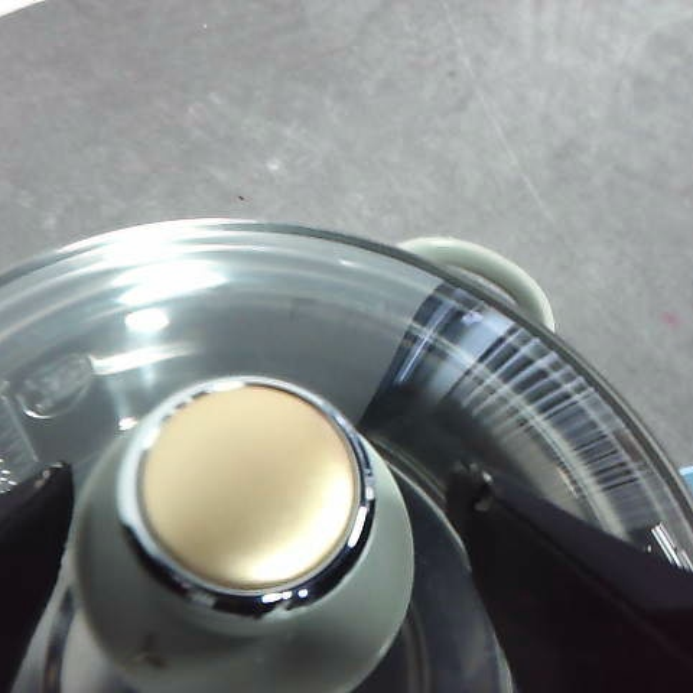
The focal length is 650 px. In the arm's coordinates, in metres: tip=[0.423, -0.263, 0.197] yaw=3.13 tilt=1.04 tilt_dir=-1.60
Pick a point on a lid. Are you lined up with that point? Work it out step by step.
Lid: pixel (225, 311)
Going straight down, the gripper lands at: (263, 480)
Offset right in the picture: about -0.012 m
Offset up in the picture: about 0.092 m
Picture right, in the arm's axes = (cos(yaw), sin(yaw)) = (cos(3.13), sin(3.13)) = (-1.000, 0.012)
Picture up, in the arm's axes = (-sin(yaw), cos(yaw)) = (-0.012, -1.000)
Move = offset right * picture right + offset up * picture up = -0.012 * (-1.000, 0.012) + 0.092 * (-0.012, -1.000) = (0.011, -0.092) m
Target = tip + move = (0.423, -0.263) + (0.011, -0.092) = (0.434, -0.355) m
Length of the move = sqrt(0.011^2 + (-0.092)^2) = 0.093 m
Lined up (within 0.02 m)? 0.093 >= 0.02, so no
